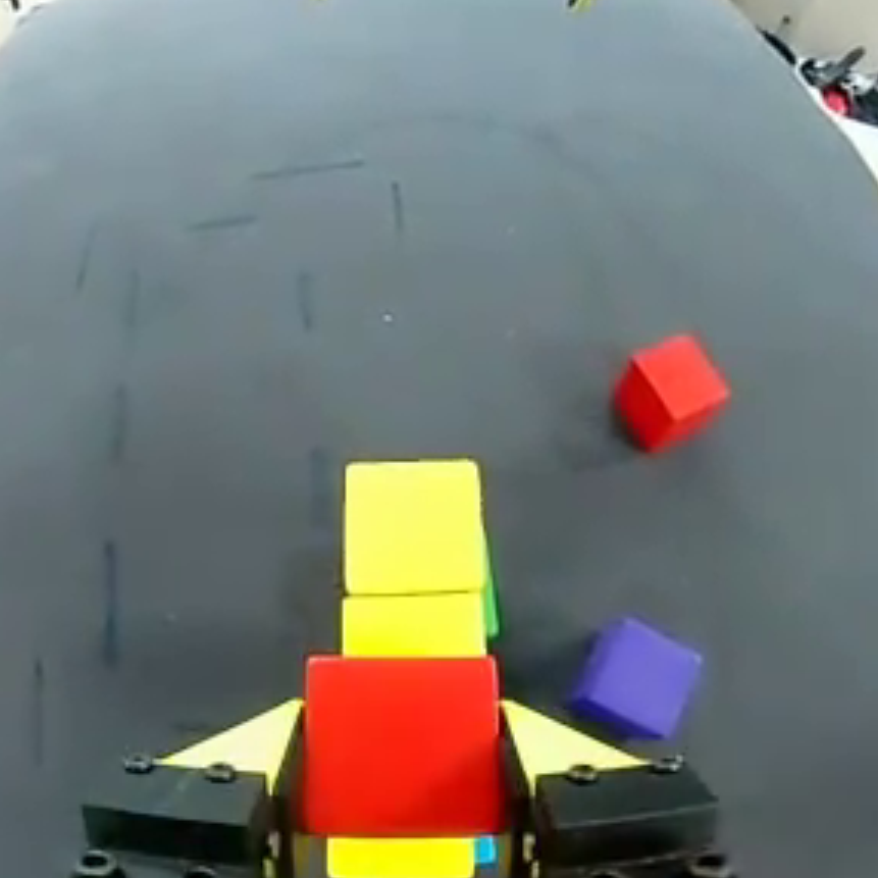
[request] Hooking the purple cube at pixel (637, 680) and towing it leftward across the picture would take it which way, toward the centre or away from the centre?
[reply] toward the centre
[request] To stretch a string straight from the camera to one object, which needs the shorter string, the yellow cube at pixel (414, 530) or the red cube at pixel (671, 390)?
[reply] the yellow cube
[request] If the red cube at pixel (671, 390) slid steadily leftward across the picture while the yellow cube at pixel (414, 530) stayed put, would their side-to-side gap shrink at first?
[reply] yes
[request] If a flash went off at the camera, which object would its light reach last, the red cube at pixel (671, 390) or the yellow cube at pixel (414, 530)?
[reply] the red cube
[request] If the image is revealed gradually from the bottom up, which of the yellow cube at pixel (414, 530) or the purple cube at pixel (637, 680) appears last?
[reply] the yellow cube
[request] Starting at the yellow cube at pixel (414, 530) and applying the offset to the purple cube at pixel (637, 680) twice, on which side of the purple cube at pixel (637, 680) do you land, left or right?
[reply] right
